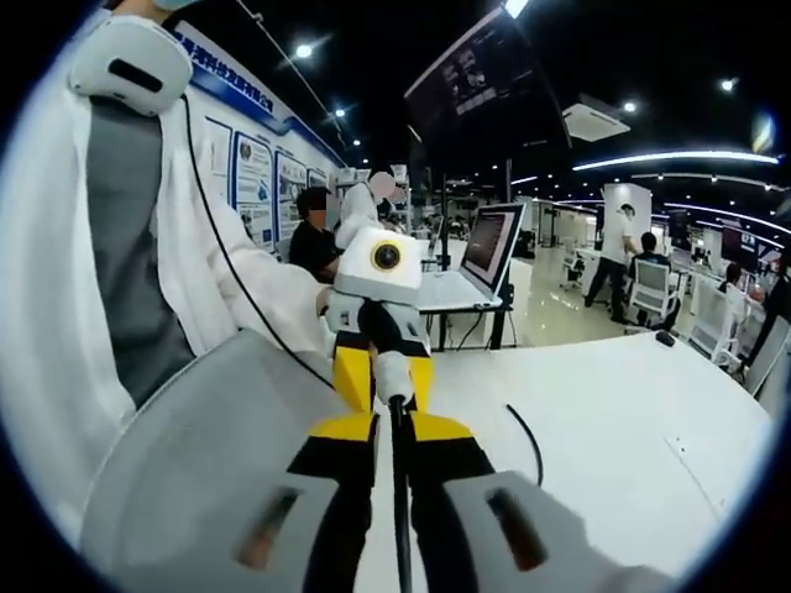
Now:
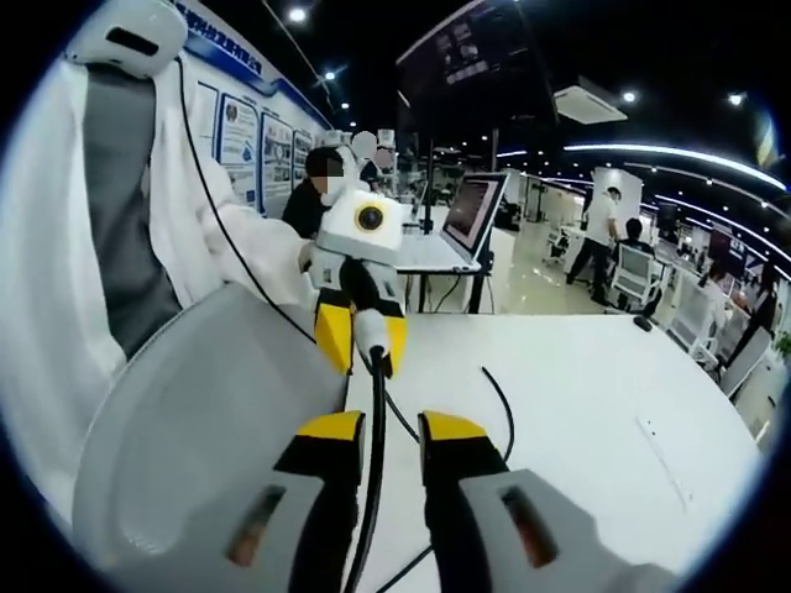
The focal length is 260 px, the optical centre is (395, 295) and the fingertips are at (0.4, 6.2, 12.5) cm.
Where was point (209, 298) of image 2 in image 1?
[223, 345]
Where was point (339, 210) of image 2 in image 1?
[355, 250]
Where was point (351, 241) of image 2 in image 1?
[369, 282]
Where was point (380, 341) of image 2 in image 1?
[401, 387]
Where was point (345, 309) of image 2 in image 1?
[364, 351]
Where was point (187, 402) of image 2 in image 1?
[200, 451]
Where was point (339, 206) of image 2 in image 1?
[354, 246]
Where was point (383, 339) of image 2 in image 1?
[406, 383]
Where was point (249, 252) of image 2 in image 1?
[263, 299]
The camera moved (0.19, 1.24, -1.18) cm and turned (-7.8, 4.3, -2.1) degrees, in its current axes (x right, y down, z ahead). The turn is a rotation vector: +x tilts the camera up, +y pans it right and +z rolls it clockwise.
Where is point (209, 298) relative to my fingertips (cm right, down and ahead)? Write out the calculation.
Same point in image 1: (223, 345)
Lens distortion: too large to triangulate
Depth by eye ≈ 22.6 cm
Right of the camera ≈ -19.9 cm
Down from the camera ≈ 0.3 cm
From the fingertips = (right, down, depth) - fingertips = (-19.9, 0.3, 22.6) - (0.4, 6.2, 12.5) = (-20.3, -5.9, 10.1) cm
Between the fingers? no
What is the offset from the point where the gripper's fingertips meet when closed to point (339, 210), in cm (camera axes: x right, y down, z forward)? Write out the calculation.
Same point in image 1: (355, 250)
Lens distortion: small
Corrected for the turn = (355, 250) rotated by (7.8, -4.3, 2.1) degrees = (335, 210)
Disparity in x = 335 - 339 = -4 px, too small to triangulate
Depth by eye ≈ 21.3 cm
Right of the camera ≈ -4.9 cm
Down from the camera ≈ -7.3 cm
From the fingertips = (right, down, depth) - fingertips = (-4.9, -7.3, 21.3) - (0.4, 6.2, 12.5) = (-5.3, -13.5, 8.8) cm
Between the fingers? no
